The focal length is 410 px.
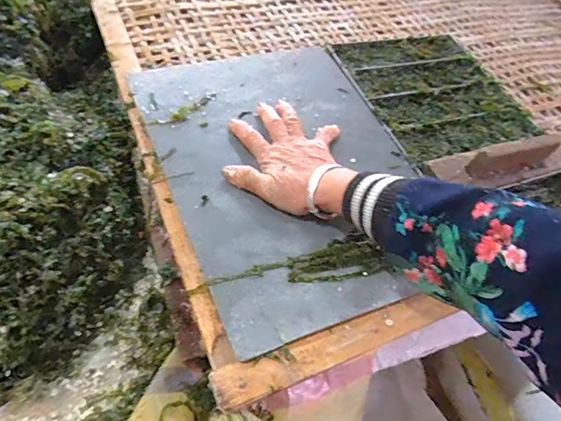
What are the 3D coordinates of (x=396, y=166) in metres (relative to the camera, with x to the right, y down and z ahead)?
(0.138, -0.052, 0.497)

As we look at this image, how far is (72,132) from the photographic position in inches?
18.63

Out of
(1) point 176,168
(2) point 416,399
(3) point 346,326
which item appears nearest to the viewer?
(3) point 346,326

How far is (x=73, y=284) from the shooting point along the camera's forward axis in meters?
0.417

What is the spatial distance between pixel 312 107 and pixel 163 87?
0.614 feet

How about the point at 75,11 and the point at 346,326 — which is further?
the point at 75,11

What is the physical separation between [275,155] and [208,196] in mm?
83

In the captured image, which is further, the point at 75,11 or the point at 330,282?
the point at 75,11

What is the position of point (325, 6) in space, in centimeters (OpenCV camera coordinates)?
(8.0, -36.5, 74.2)

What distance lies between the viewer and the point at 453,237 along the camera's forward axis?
296 millimetres

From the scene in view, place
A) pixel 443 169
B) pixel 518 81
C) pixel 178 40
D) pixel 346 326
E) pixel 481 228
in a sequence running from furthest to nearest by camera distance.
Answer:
pixel 518 81
pixel 178 40
pixel 443 169
pixel 346 326
pixel 481 228

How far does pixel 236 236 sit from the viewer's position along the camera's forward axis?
0.402m

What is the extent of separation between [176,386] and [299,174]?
23.4cm

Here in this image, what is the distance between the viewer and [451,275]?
0.994ft

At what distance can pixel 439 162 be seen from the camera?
0.493 metres

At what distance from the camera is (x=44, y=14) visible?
571mm

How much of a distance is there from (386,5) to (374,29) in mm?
107

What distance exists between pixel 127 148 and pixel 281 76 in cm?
22.2

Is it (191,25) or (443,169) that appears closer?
(443,169)

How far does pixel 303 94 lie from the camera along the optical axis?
1.770ft

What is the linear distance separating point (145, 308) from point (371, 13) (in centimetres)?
64.8

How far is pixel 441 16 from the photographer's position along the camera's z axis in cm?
80.6

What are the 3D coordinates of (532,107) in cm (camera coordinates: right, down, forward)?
(40.8, -16.6, 67.8)
